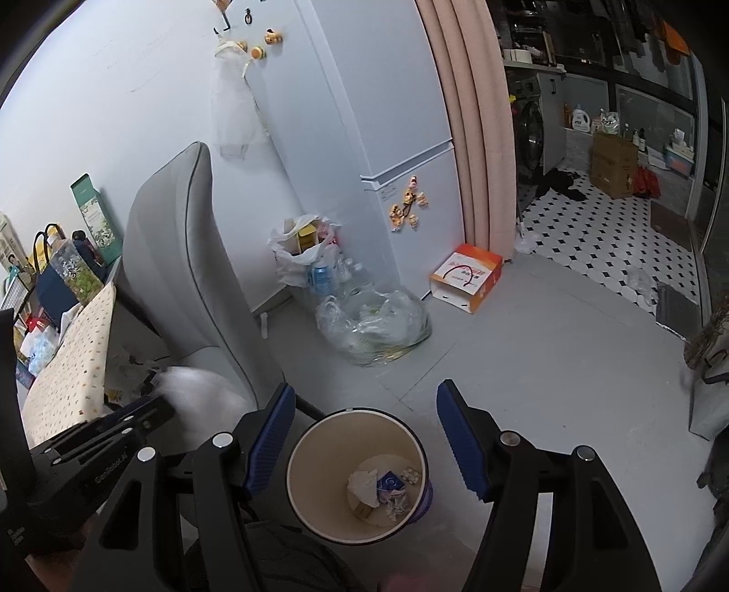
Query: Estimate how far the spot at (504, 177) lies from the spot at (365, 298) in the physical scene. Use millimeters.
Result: 695 millimeters
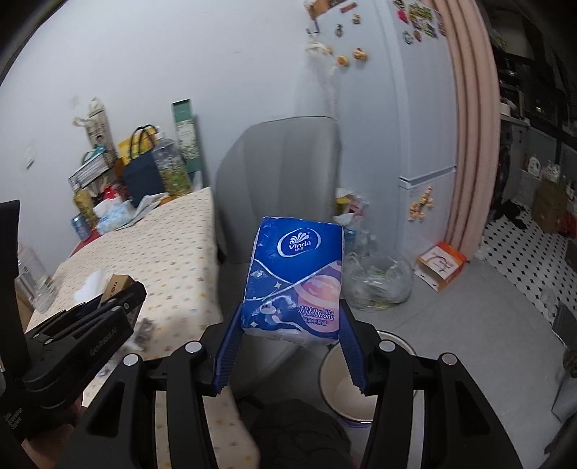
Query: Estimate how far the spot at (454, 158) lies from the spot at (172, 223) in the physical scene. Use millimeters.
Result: 1260 millimeters
